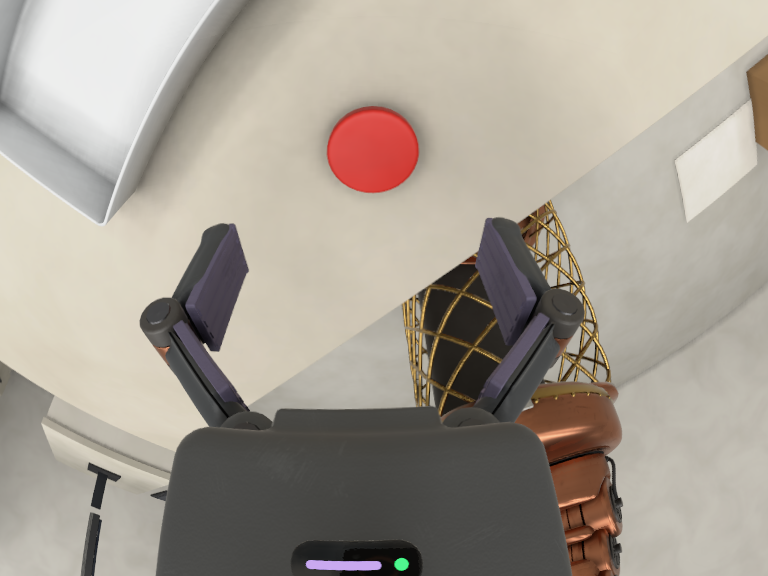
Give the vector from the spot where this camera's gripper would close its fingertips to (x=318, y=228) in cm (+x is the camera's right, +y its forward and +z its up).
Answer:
(-4.2, 13.0, 2.8)

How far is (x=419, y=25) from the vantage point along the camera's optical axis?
163mm

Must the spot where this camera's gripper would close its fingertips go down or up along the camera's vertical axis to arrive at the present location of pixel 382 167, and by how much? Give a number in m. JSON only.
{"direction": "up", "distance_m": 0.061}

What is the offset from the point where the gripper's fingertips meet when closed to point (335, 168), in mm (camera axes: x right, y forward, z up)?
(-22, 81, 60)

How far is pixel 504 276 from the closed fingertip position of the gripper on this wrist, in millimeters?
57

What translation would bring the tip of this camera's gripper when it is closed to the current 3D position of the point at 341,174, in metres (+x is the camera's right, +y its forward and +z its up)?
(-0.019, 0.084, 0.057)

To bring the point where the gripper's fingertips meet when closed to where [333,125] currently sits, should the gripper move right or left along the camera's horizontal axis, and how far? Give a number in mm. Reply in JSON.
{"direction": "left", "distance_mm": 24}

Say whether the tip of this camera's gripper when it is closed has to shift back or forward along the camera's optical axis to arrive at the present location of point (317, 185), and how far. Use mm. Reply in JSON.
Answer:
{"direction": "forward", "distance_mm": 103}

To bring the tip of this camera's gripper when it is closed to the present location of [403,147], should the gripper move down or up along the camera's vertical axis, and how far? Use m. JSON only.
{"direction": "up", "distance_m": 0.071}

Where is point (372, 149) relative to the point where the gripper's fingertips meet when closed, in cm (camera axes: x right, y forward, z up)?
(0.2, 7.3, 7.0)

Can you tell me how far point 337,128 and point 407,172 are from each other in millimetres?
55

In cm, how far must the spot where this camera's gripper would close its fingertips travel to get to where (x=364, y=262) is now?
15.7

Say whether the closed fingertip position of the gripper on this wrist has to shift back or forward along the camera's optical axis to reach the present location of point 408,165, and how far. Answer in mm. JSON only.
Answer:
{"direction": "forward", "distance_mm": 82}

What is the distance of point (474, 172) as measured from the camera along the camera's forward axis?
236 millimetres

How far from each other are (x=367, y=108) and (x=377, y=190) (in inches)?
2.25

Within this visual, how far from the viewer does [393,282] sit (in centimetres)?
31.0

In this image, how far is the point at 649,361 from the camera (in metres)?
2.17

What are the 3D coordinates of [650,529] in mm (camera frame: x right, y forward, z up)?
(1967, 1563, -1783)

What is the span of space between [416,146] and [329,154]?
0.183 feet

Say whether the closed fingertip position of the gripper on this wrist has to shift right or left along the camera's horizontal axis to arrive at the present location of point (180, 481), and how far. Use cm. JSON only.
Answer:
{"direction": "left", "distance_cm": 2.5}
